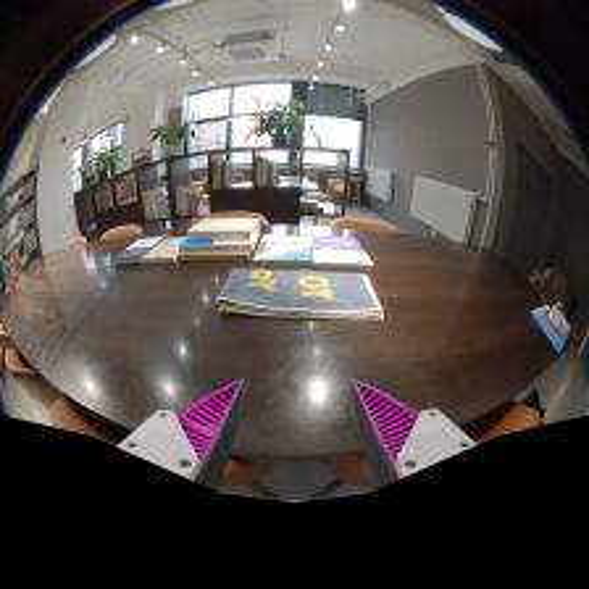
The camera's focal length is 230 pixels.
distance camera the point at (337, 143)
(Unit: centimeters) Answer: I'd say 504.2 cm.
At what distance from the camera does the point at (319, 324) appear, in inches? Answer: I'd estimate 18.3 in.
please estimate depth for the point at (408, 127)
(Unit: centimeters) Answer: Close to 286.8 cm.
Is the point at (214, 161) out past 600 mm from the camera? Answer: yes
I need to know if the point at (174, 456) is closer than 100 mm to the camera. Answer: yes
